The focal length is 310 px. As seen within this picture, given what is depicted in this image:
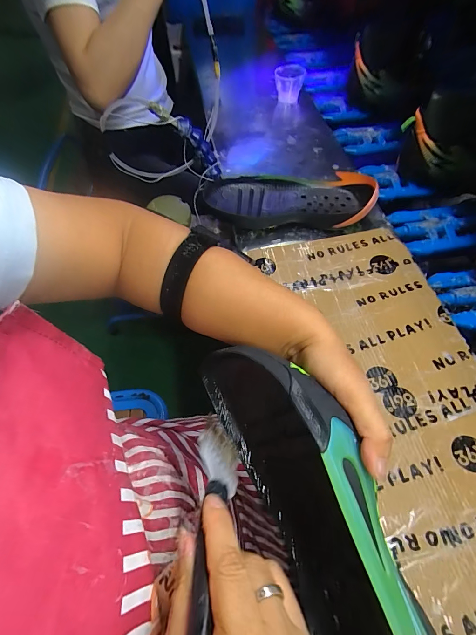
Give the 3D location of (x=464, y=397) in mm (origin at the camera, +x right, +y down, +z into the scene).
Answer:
(246, 87, 346)

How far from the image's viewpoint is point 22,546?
121mm

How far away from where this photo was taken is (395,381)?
0.358 m

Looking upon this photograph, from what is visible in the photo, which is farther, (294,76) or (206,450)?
(294,76)

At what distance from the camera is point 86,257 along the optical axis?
225 mm

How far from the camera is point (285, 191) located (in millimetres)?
511

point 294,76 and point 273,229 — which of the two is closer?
point 273,229

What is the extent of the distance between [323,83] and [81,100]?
23.65 inches

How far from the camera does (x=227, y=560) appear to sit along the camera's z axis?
0.155m

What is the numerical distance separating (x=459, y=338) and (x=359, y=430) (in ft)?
0.886

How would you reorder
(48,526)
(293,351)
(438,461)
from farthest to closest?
(438,461)
(293,351)
(48,526)

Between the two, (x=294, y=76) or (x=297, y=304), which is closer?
(x=297, y=304)

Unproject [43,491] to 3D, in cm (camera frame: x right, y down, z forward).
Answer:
(-8.7, 7.7, 13.5)

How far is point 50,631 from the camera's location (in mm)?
121

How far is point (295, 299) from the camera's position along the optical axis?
0.252 meters

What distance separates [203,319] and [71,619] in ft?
0.624

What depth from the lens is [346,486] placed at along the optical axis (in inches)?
7.51

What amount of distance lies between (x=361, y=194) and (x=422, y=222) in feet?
0.455

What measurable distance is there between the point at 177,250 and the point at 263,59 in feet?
2.775

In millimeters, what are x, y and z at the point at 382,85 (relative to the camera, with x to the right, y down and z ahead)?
(314, -503, 708)

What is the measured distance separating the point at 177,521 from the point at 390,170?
686mm

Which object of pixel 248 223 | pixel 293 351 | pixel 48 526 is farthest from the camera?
pixel 248 223

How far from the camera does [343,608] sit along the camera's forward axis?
0.212 m
